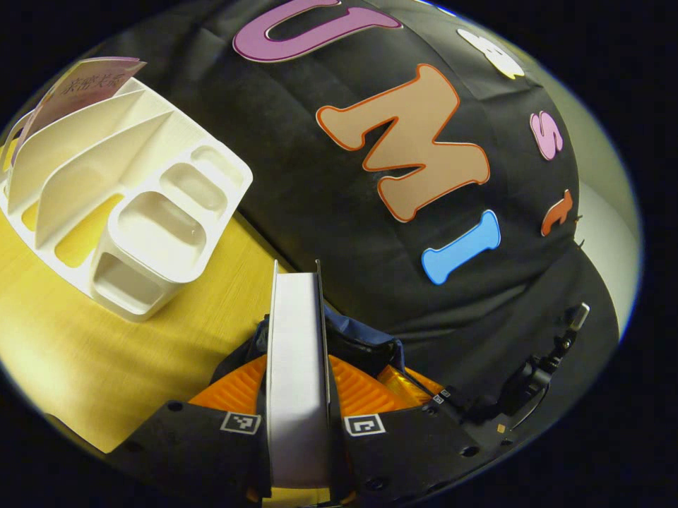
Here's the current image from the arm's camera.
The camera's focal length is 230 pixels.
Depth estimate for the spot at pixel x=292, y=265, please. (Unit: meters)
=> Approx. 0.622 m
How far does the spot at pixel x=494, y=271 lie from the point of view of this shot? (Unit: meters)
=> Approx. 0.650 m
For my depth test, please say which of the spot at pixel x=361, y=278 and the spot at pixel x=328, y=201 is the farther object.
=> The spot at pixel x=361, y=278
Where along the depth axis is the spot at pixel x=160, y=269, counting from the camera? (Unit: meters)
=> Approx. 0.133 m
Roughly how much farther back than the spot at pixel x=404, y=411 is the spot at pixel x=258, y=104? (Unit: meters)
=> Approx. 0.255 m
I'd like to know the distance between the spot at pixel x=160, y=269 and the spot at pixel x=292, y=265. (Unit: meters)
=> Approx. 0.490 m
